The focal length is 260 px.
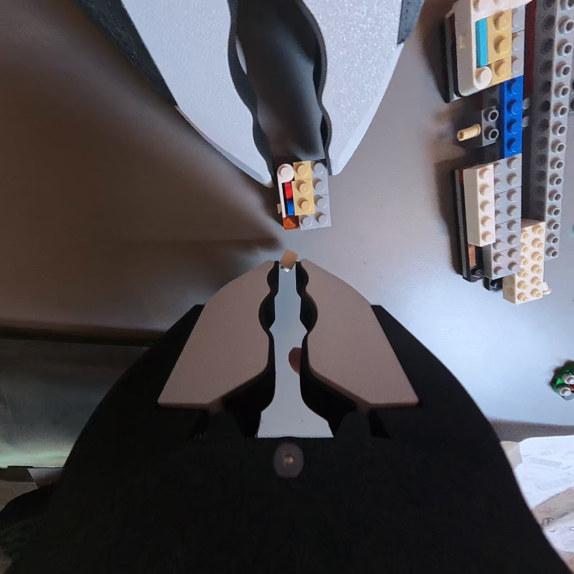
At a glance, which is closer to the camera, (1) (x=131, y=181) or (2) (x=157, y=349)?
(2) (x=157, y=349)

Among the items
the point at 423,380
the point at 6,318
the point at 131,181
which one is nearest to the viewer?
the point at 423,380

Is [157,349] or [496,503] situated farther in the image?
[157,349]

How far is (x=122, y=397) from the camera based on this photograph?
0.215 feet

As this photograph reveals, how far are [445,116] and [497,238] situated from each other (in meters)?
0.07

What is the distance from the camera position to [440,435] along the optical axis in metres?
0.06

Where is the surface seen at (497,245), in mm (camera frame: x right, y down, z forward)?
(114, -23, 138)

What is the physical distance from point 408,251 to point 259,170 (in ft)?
0.33

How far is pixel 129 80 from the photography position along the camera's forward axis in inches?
4.64

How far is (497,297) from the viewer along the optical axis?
17.0 centimetres

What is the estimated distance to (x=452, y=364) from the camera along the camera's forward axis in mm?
190

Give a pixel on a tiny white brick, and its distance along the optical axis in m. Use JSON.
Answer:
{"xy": [289, 258], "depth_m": 0.139}

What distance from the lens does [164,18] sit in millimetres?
67

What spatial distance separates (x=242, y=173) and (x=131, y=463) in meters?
0.13

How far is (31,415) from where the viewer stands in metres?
0.17

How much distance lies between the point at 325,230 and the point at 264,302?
72 millimetres

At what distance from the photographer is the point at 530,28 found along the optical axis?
0.375 ft

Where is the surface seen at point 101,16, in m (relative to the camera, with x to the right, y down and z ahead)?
(-0.049, -0.071, 0.066)
